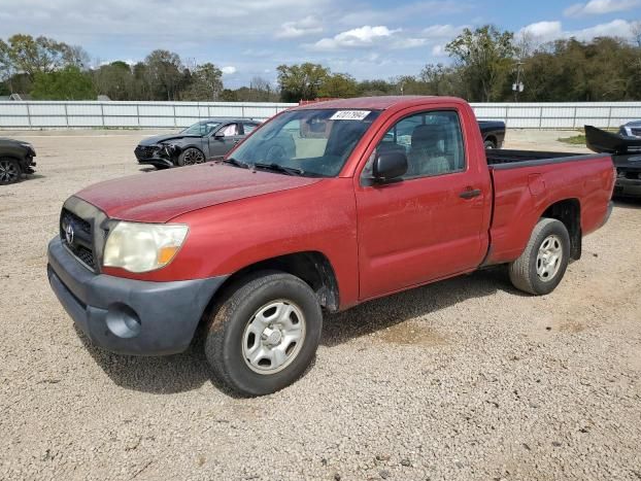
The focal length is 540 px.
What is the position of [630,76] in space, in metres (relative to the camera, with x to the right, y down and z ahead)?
(31.60, -16.72, 54.64)

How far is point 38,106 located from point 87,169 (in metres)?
22.0

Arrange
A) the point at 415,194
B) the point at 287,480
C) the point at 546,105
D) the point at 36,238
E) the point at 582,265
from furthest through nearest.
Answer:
the point at 546,105, the point at 36,238, the point at 582,265, the point at 415,194, the point at 287,480

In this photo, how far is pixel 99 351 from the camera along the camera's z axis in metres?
3.94

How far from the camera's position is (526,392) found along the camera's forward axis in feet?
11.1

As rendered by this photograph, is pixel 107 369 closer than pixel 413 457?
No

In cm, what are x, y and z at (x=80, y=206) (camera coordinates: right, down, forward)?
(-156, -22, 351)

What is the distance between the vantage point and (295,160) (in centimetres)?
392

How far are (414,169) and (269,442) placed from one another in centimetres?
213

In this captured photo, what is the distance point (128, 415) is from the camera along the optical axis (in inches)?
125

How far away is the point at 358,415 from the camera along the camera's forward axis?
124 inches

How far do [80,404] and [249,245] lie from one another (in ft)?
4.78

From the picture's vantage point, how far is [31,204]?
31.9 ft

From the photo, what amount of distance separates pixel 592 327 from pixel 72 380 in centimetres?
397

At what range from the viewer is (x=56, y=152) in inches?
782

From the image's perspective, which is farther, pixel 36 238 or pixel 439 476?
pixel 36 238

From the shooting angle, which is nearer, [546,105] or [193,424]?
[193,424]

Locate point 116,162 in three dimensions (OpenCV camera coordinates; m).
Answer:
(-6.36, -2.45, 16.80)

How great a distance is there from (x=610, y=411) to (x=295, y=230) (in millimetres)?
2166

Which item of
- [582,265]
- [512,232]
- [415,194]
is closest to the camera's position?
[415,194]

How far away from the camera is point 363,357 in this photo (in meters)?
3.87

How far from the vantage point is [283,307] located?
3.31 meters

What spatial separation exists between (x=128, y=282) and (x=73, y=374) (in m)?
1.16
